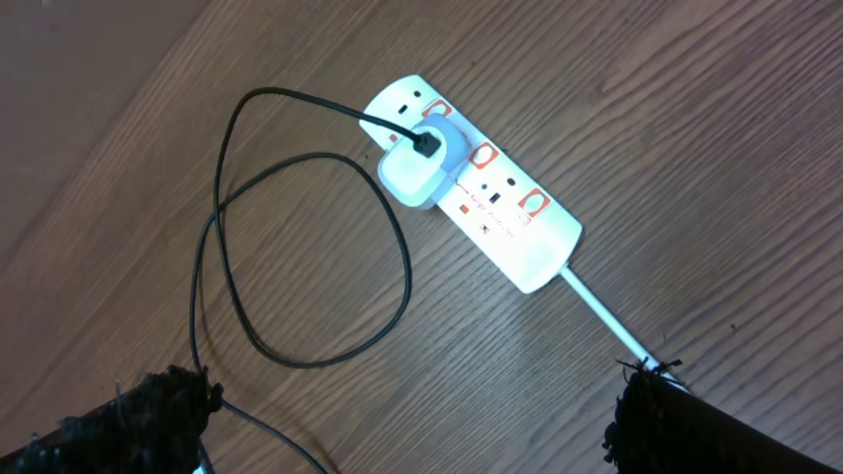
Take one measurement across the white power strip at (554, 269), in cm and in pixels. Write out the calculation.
True span ~ 30.0 cm
Edges: (372, 102), (658, 365)
Apparent span = sqrt((658 - 372)**2 + (365 - 102)**2) = 389 px
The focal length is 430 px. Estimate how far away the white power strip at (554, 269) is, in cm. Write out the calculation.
Depth = focal length * true span / apparent span = 430 * 30.0 / 389 = 33.2 cm
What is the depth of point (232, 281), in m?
0.429
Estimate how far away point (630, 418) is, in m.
0.092
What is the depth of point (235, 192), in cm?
43.6
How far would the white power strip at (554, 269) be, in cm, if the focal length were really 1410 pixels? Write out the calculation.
Depth = focal length * true span / apparent span = 1410 * 30.0 / 389 = 108.7 cm
